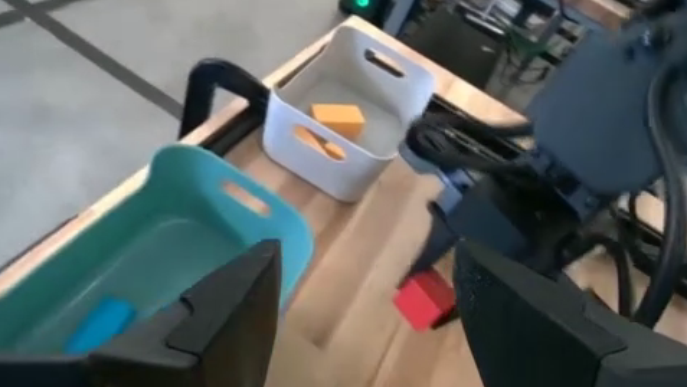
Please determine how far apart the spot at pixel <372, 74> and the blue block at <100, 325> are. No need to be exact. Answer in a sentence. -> I get 0.4 m.
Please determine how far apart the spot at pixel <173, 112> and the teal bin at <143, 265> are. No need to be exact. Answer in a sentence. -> I get 1.4 m.
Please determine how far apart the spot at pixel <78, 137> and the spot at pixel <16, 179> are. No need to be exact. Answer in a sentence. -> I get 0.2 m.
